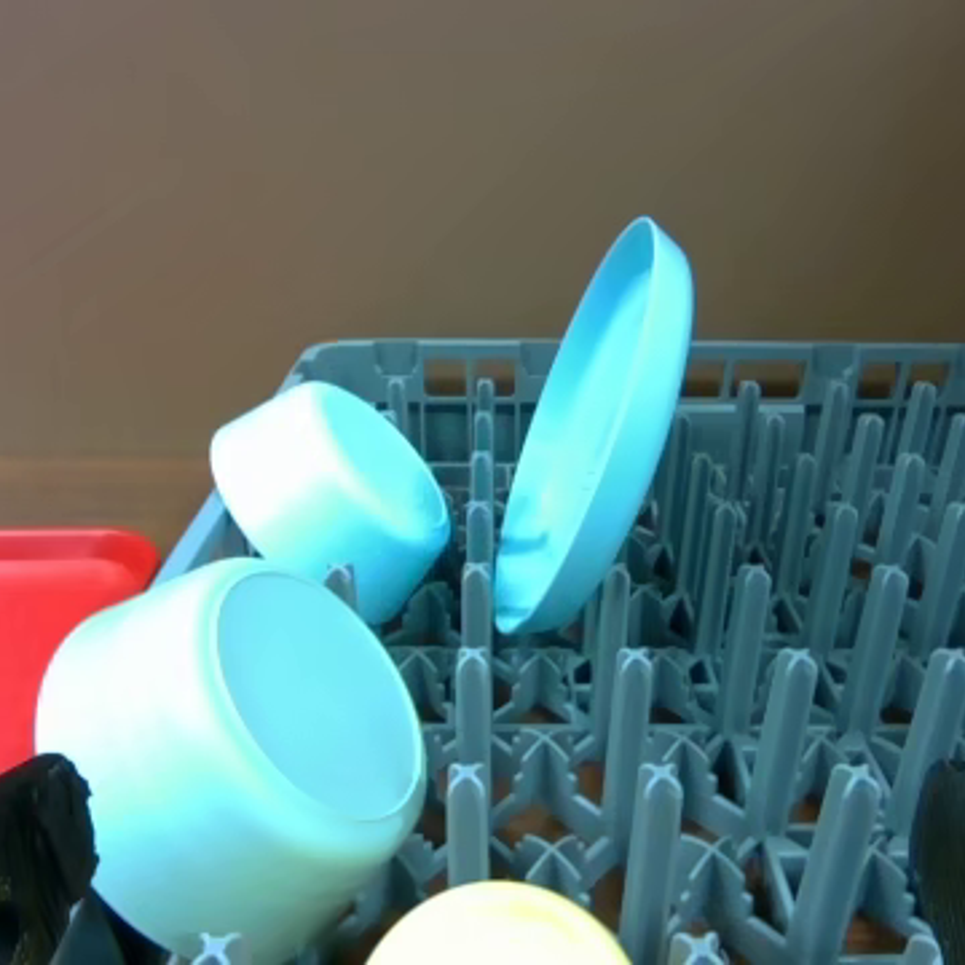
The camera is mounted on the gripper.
Give the lateral move that would center the gripper on the upright plate at 591,403.
right 43 mm
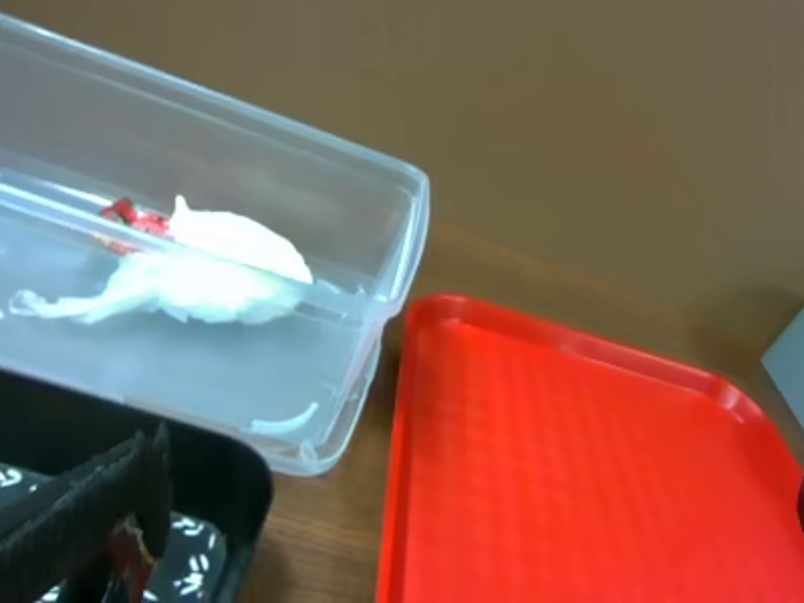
Give the lateral move that would center the gripper on the red tray at 569,464.
right 49 mm
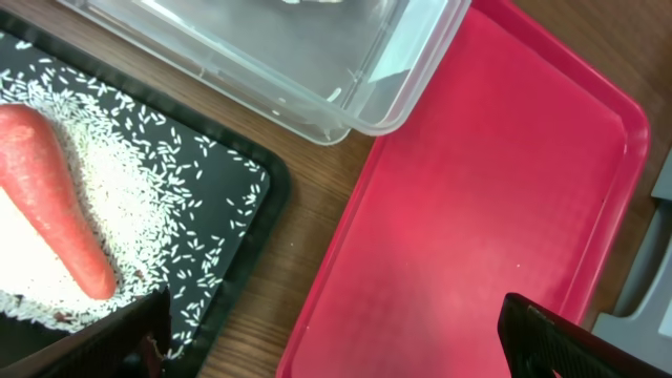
Give the lateral move that would center the gripper on the carrot at 53,200.
left 171 mm
